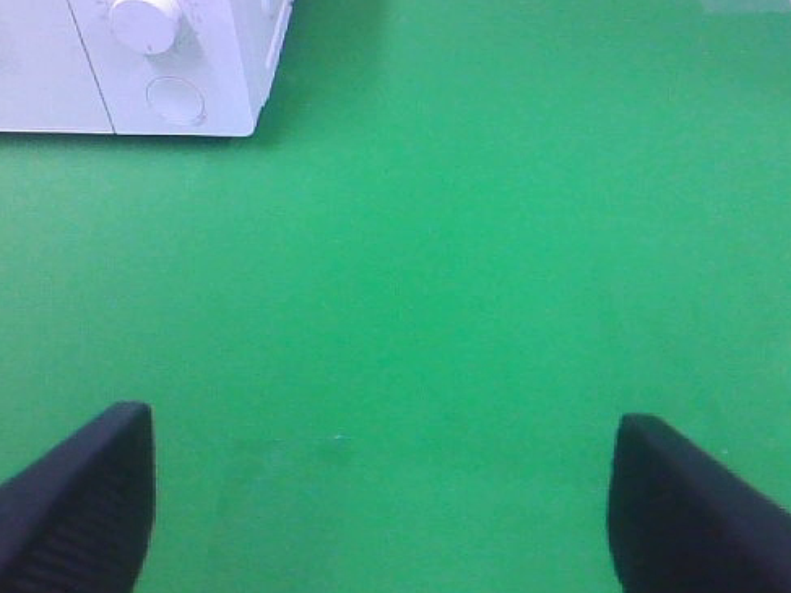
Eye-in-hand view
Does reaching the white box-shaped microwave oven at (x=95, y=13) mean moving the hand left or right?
left
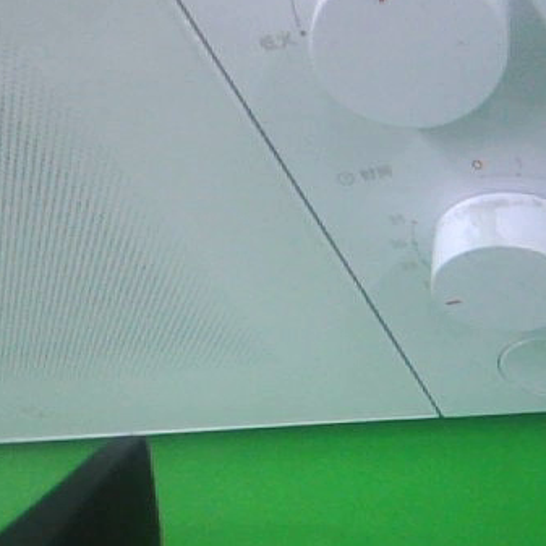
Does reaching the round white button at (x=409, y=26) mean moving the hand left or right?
right
